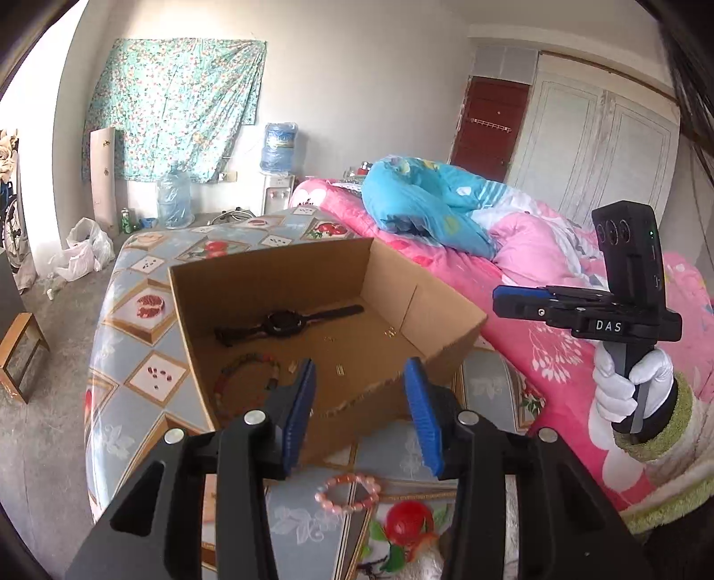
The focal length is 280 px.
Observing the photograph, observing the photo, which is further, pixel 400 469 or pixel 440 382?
pixel 440 382

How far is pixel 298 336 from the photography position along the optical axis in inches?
14.52

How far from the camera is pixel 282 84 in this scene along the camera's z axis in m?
1.568

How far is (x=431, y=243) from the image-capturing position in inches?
28.62

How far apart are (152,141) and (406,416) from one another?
2208 millimetres

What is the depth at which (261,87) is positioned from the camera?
4.952 feet

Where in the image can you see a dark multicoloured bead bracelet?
(243, 373)

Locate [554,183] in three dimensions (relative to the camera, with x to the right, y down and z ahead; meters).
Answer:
(1.900, -1.135, 1.967)

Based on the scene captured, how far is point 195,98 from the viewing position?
1.289 metres

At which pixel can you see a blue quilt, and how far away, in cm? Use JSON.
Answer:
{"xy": [424, 201], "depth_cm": 63.8}

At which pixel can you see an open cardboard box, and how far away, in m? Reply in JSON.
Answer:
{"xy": [429, 308], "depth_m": 0.369}

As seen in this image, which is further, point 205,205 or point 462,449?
point 205,205

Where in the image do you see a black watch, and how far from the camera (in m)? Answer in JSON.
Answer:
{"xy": [286, 324], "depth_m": 0.365}

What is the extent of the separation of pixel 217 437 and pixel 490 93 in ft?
11.473

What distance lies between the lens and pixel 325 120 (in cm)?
193.6

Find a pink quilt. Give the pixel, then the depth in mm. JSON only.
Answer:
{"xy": [558, 339], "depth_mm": 447}

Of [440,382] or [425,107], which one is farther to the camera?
[425,107]

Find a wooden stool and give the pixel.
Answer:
(15,332)

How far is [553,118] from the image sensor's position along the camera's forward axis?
172.3cm

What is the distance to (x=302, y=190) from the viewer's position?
97.1 centimetres

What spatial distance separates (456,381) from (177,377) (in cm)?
36.7

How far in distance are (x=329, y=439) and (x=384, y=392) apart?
0.062 meters

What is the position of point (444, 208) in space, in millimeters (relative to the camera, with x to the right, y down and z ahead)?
(223, -238, 651)
